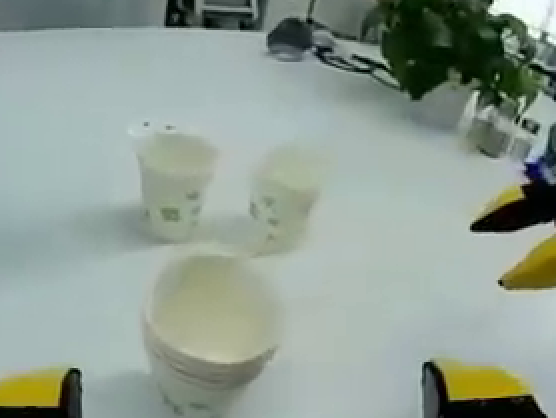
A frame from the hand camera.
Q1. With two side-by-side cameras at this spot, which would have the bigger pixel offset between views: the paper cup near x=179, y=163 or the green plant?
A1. the paper cup

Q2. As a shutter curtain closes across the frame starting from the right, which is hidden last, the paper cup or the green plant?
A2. the paper cup

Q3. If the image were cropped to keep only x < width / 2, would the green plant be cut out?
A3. yes

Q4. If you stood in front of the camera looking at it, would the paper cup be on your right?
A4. yes

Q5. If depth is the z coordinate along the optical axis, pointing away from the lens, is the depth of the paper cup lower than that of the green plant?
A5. yes

